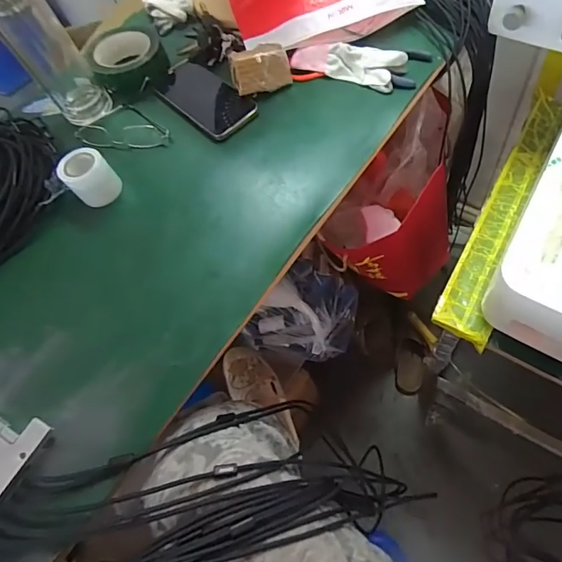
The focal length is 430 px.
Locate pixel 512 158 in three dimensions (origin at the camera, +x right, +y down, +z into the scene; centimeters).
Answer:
(39.2, -20.6, 66.7)

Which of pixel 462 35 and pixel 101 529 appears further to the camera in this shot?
pixel 462 35

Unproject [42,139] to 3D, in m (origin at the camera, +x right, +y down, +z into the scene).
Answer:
(-0.296, -0.182, 0.568)

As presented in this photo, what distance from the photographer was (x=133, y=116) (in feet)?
1.965

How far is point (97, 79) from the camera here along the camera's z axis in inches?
23.56

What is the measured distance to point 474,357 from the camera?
41.68 inches

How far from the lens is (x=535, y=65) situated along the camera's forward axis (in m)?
0.791

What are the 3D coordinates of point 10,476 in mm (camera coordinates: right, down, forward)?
(-224, 161, 418)

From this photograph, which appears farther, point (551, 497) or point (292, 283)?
point (551, 497)

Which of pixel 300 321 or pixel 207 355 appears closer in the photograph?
pixel 207 355

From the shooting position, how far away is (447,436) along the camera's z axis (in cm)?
103.4

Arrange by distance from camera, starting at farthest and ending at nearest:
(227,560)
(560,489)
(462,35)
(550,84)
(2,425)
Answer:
(560,489)
(550,84)
(462,35)
(2,425)
(227,560)

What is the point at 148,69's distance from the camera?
0.605 meters

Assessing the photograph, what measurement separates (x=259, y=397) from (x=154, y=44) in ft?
1.943

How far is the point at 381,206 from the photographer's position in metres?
0.693

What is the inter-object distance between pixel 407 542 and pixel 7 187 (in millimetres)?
1043

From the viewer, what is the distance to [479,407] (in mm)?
937

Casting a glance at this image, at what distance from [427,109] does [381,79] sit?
0.428 ft

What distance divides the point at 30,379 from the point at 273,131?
389 millimetres

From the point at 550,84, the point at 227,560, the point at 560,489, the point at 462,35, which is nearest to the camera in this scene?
the point at 227,560

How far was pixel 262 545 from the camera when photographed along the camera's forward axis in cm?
38.5

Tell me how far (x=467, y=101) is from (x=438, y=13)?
0.511 ft

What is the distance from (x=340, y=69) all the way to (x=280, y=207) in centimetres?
21.9
